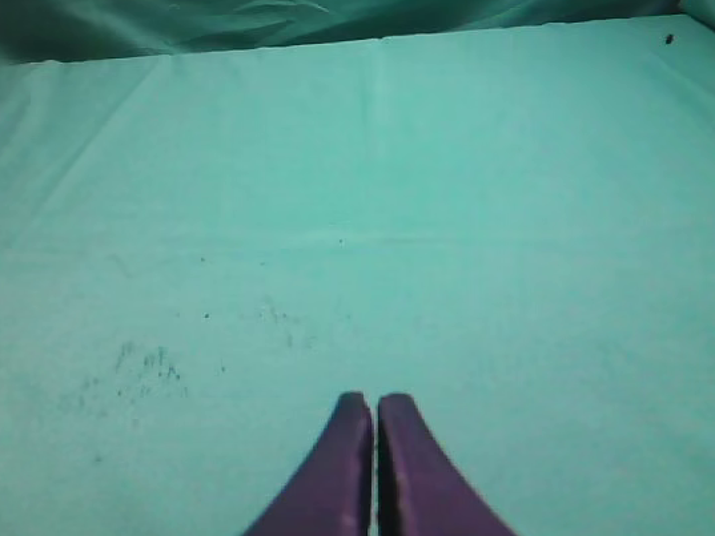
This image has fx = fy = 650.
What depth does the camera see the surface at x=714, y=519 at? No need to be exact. 24 centimeters
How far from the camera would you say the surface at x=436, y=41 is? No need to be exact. 63 centimeters
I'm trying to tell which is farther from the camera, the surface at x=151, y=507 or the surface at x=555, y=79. the surface at x=555, y=79
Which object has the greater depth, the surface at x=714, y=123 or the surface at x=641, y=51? the surface at x=641, y=51
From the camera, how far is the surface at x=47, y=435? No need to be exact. 31 centimeters
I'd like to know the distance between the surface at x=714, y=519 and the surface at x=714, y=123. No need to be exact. 31 centimeters
